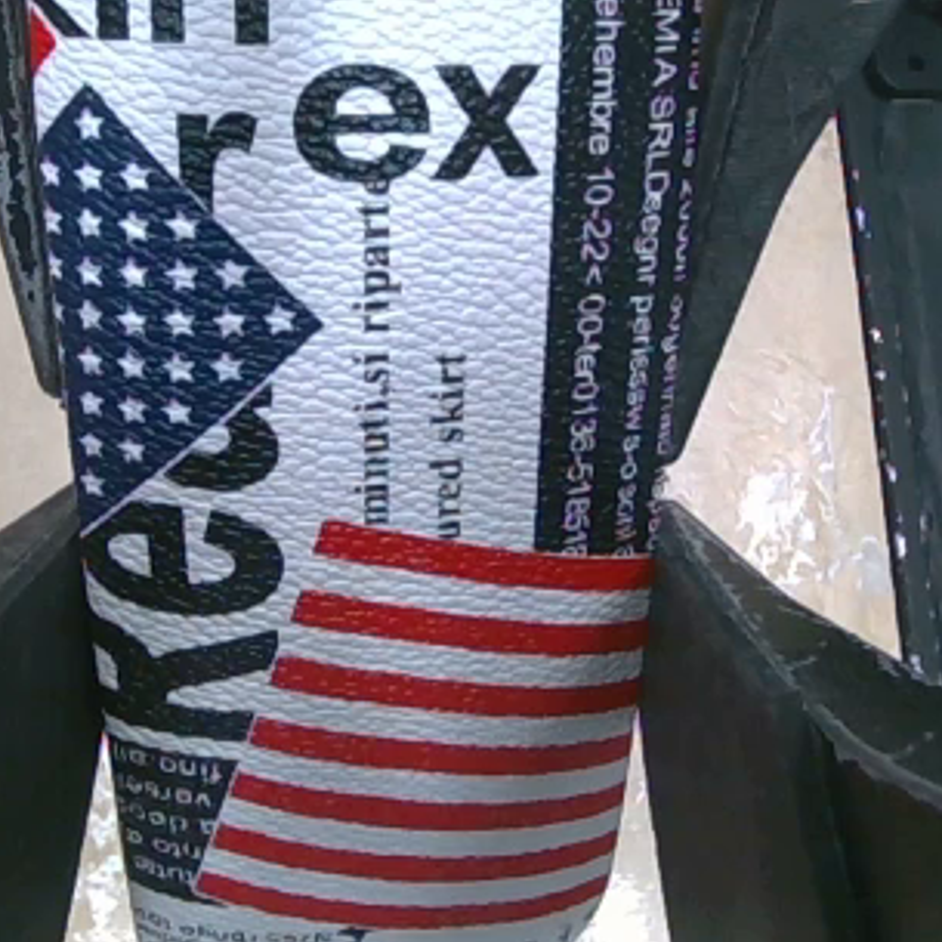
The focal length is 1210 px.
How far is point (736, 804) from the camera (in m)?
0.10
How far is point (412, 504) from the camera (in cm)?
11.6
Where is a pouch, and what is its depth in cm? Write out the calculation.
Position in the image: (365, 251)
Edge pixels: (60, 333), (681, 333)
Size in pixels = 681 - 60 = 621 px
Real size: about 5.9 cm
Distance = focal length * real size / size in pixels = 1210 * 5.9 / 621 = 11.5 cm
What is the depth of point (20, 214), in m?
0.12
